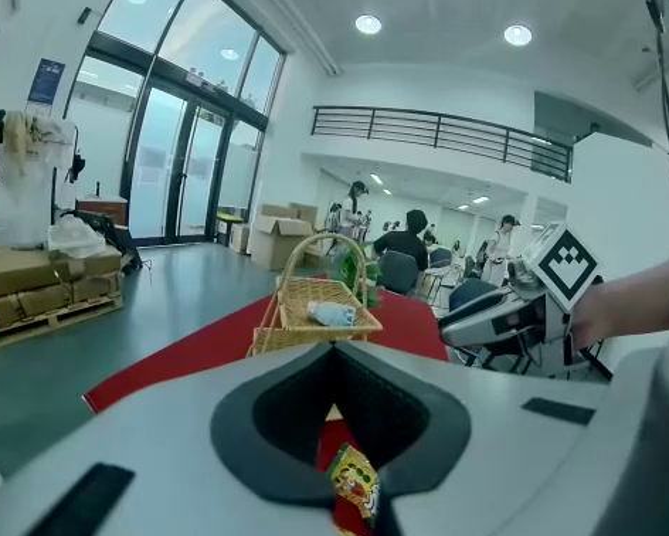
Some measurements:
From the camera, the surface at x=254, y=190 is more distant than the surface at x=165, y=134 by 1.89 m.
For the surface at x=258, y=81 versus the surface at x=408, y=333, the deeper object is the surface at x=258, y=81.
The surface at x=357, y=88 is at a depth of 3.94 m.
